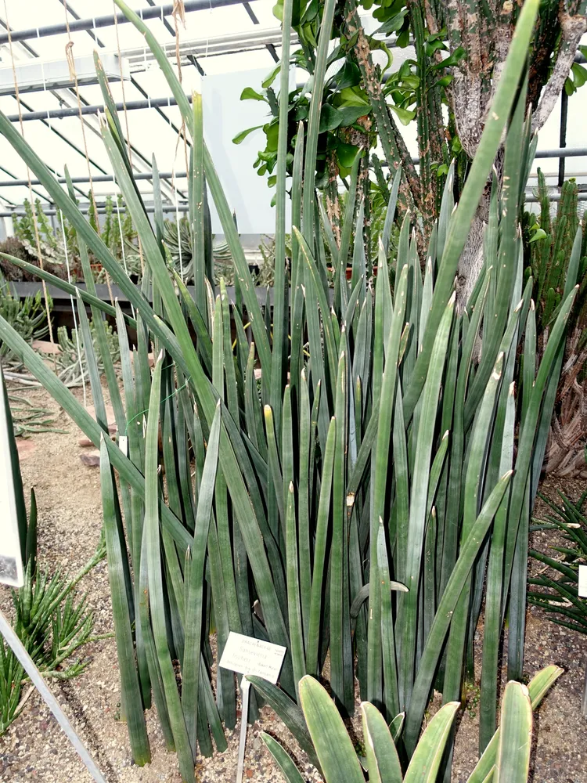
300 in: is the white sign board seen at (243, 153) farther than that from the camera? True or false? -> false
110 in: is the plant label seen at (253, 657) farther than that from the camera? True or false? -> false
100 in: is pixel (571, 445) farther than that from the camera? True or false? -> false
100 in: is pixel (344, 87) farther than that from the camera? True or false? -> false
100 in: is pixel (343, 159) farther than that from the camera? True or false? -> false
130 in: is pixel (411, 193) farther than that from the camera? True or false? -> false
